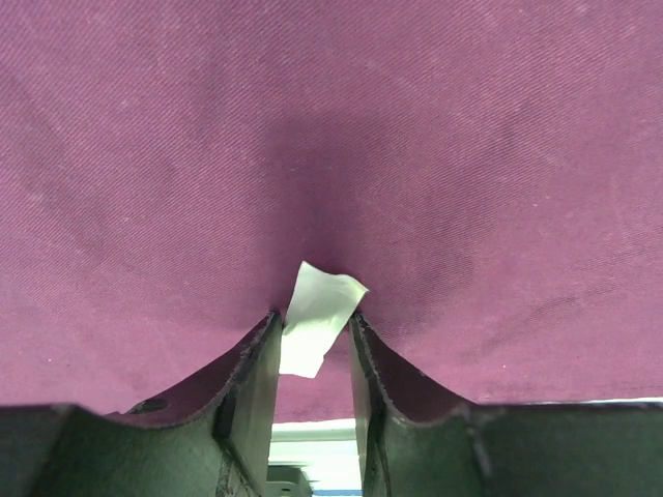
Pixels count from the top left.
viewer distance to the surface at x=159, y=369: 0.17 m.
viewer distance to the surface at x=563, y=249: 0.12 m.
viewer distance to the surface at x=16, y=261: 0.13 m.
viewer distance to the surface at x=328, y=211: 0.11 m.
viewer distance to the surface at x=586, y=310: 0.14 m.
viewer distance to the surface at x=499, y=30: 0.08 m.
